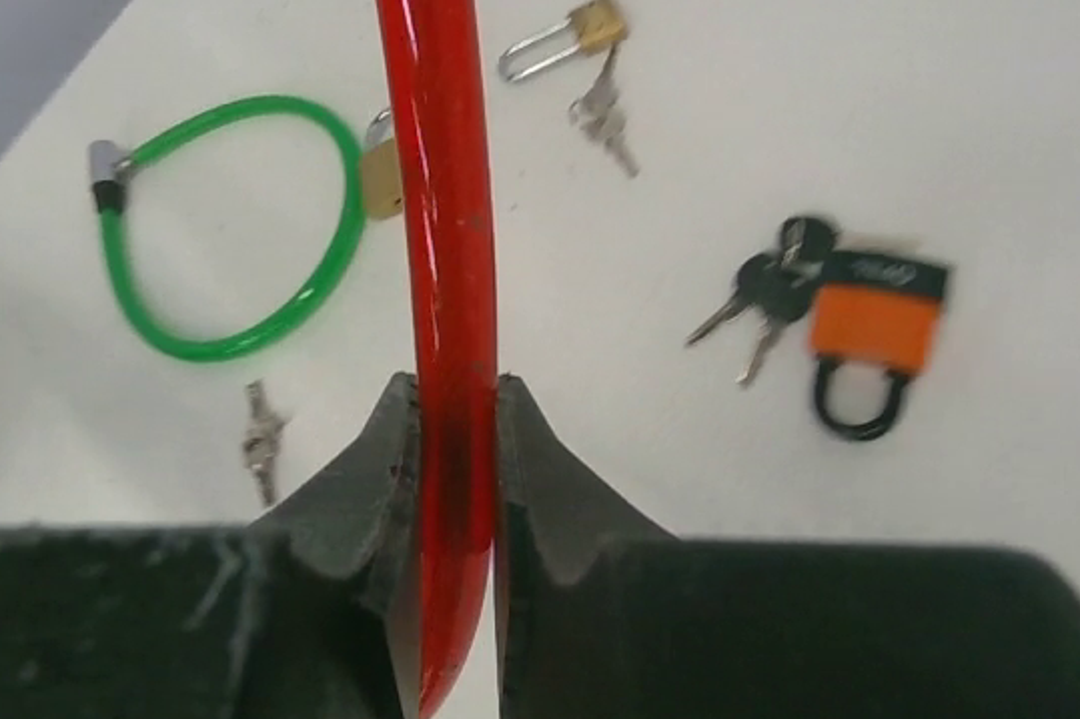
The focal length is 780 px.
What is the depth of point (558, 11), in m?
0.45
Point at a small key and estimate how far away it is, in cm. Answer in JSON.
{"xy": [784, 295], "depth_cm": 32.1}
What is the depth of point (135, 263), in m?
0.53
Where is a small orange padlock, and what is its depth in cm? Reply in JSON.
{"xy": [878, 305], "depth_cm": 29.1}
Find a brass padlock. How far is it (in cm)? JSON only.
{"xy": [379, 165], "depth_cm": 44.0}
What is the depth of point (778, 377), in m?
0.32
